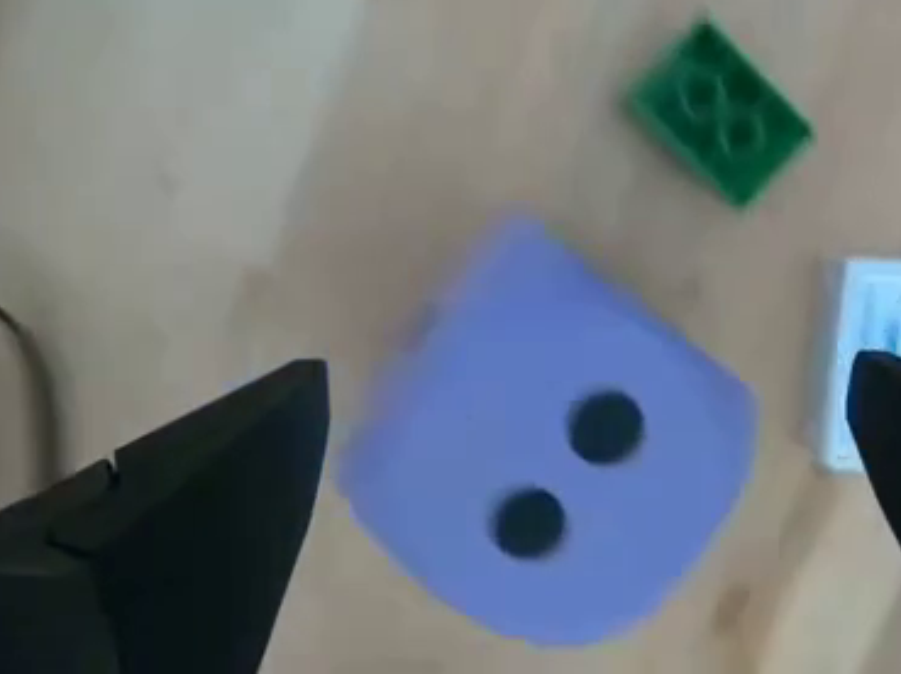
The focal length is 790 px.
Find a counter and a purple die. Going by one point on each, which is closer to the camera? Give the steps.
Counter: at (213, 113), depth ≈ 23.6 cm
Purple die: at (543, 435), depth ≈ 17.3 cm
Compare the depths: 17.3 < 23.6
Closer: purple die
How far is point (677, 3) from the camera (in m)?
0.243
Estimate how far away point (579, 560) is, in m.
0.177
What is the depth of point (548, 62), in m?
0.242
